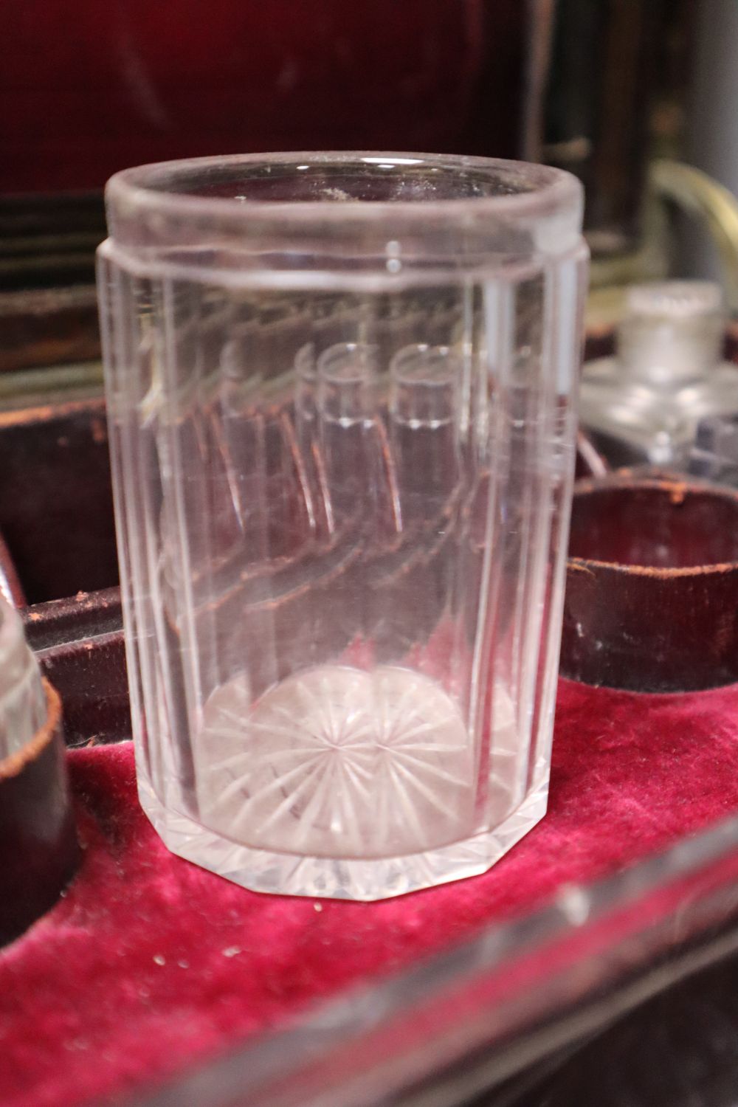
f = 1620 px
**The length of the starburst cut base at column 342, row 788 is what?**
53 mm

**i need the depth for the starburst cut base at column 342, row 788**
214 mm

